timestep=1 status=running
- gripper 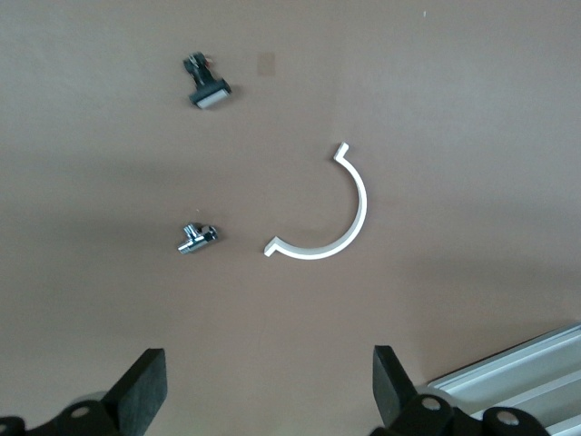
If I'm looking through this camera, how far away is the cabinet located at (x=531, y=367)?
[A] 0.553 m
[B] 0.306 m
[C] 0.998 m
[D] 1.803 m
A
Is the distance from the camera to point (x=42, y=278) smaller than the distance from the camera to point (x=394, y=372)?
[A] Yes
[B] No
B
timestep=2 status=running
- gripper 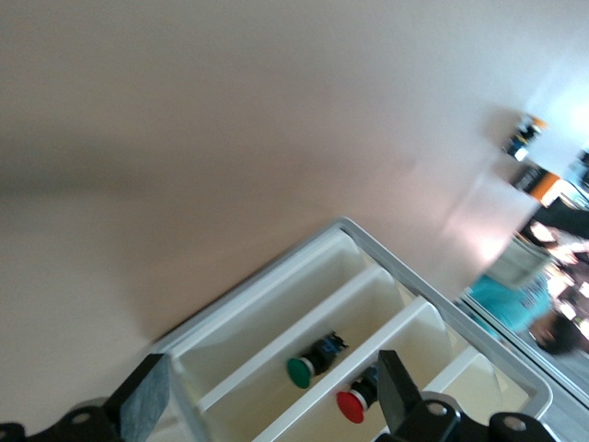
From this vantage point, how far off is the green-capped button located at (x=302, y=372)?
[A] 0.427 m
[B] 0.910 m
A
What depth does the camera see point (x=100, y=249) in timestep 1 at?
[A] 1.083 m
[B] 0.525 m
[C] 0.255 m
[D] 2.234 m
B
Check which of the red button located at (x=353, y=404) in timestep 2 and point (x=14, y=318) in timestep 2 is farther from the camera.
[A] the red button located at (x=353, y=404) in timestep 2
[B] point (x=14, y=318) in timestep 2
A
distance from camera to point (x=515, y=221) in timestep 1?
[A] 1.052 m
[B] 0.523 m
B
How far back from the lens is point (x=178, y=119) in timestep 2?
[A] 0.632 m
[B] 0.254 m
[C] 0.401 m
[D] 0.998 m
B
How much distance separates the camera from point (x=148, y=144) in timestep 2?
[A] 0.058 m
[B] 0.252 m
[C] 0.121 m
B
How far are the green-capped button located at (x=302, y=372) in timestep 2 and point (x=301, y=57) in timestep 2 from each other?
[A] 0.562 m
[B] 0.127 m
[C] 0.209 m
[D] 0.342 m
D
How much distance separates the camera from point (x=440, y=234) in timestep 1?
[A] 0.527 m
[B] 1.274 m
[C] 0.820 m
A
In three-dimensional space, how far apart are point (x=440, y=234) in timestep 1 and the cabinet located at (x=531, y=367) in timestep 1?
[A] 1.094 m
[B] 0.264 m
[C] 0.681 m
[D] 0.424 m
B
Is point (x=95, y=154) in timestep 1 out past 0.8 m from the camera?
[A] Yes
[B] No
B
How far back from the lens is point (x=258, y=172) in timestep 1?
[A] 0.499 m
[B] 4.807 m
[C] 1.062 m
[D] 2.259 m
A
